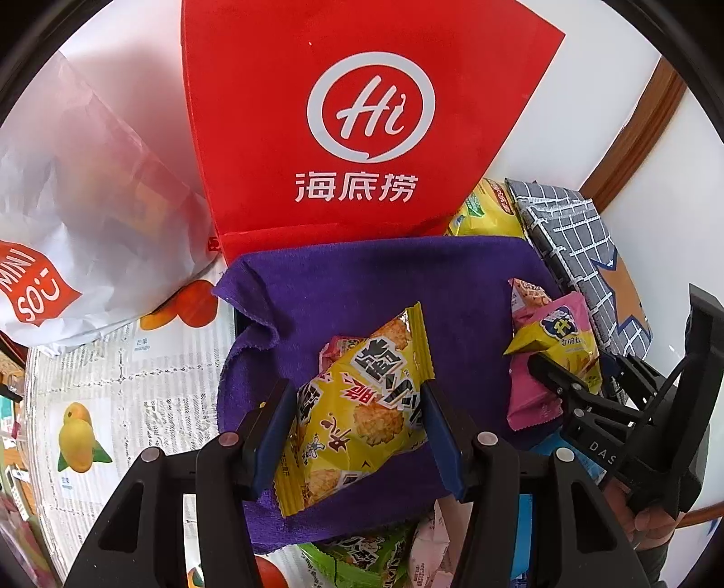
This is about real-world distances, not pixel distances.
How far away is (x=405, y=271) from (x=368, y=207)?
76mm

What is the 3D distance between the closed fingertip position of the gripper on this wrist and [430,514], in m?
0.102

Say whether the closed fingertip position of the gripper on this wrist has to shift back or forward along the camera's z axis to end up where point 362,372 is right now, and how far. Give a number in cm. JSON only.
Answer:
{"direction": "back", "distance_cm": 2.5}

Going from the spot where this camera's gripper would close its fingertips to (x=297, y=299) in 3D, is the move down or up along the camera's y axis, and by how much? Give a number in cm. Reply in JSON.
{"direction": "up", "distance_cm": 4.8}

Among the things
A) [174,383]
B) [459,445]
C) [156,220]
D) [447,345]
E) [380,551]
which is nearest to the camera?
[459,445]

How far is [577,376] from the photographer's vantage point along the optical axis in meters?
0.152

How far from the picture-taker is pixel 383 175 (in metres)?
0.189

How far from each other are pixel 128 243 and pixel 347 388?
0.175m

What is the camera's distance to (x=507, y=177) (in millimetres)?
362

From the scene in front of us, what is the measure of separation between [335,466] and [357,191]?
0.609ft

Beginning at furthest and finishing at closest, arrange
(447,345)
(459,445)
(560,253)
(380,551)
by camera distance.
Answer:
1. (560,253)
2. (447,345)
3. (380,551)
4. (459,445)

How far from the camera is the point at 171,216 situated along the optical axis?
0.174m

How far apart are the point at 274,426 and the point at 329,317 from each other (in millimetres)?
152

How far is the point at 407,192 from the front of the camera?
20.8cm

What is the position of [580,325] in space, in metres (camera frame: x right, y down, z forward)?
(0.173, 0.009, 0.164)

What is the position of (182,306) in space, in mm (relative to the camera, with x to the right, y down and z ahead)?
(-158, -7, 214)

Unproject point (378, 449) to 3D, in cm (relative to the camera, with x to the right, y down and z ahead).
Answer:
(0.8, 5.0, 9.5)

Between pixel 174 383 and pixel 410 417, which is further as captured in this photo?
pixel 174 383

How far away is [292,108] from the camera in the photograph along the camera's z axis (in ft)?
0.413

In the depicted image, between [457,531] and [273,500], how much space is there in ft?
0.371

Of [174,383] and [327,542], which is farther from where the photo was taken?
[174,383]

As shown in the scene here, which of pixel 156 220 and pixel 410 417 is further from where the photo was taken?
pixel 156 220

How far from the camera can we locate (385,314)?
9.52 inches

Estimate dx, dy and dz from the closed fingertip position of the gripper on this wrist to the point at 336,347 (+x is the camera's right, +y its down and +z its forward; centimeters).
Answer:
(-1.6, -1.1, 7.4)

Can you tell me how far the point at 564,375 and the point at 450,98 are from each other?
0.200 meters

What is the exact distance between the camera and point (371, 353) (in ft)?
0.365

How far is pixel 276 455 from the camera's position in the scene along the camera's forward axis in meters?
0.080
